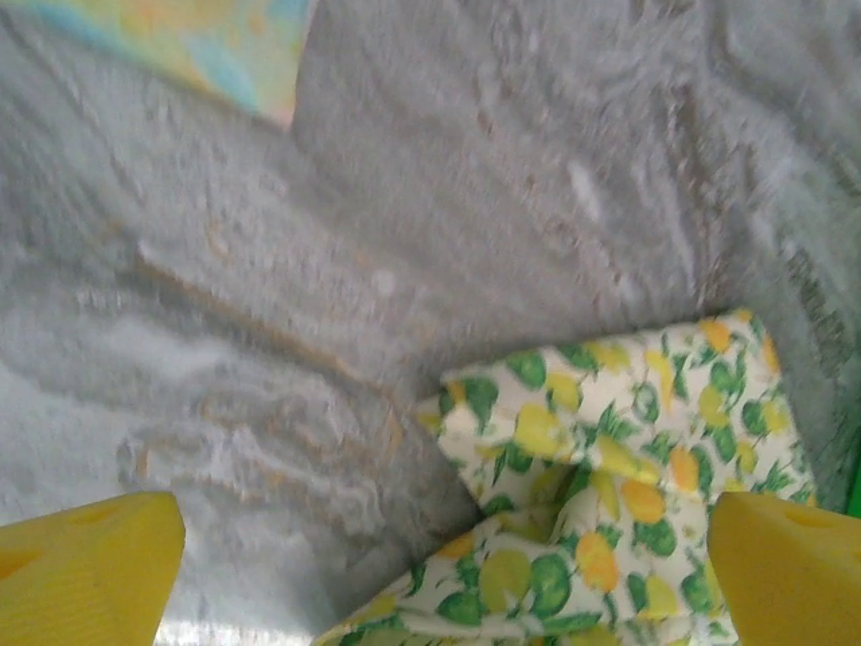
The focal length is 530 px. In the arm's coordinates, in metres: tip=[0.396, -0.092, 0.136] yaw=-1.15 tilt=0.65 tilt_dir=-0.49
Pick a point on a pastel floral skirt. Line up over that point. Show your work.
Pastel floral skirt: pixel (175, 41)
Where the gripper would land: (281, 401)
Gap right in the image ≈ -0.033 m
Gap up in the image ≈ 0.111 m
Image right, in the arm's axes = (cos(yaw), sin(yaw)) = (cos(-1.15), sin(-1.15)) = (0.408, -0.913)
Image up, in the arm's axes = (-sin(yaw), cos(yaw)) = (0.913, 0.408)
Move = gap right × image right + gap up × image up = -0.033 × (0.408, -0.913) + 0.111 × (0.913, 0.408) = (0.088, 0.075) m
Target = tip + move = (0.396, -0.092) + (0.088, 0.075) = (0.484, -0.017) m
Length of the move = √(0.088² + 0.075²) = 0.116 m
Lined up before the move (within 0.02 m)? 0.116 ≥ 0.02, so no
